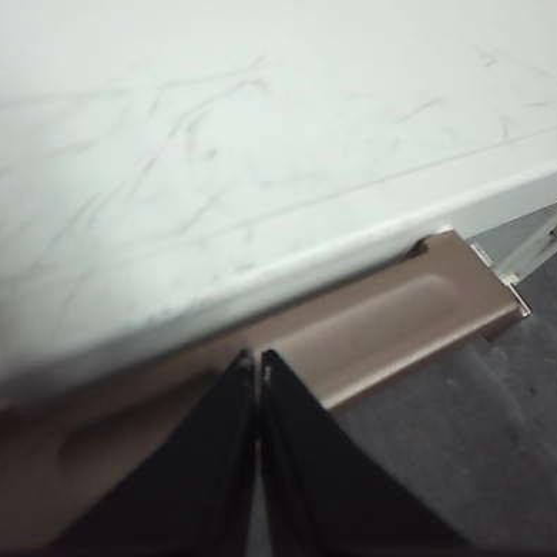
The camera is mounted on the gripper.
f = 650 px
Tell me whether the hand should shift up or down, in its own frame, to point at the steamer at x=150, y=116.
Up
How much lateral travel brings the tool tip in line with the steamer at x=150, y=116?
Left 0.026 meters
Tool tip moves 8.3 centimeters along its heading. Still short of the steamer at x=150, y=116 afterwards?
No
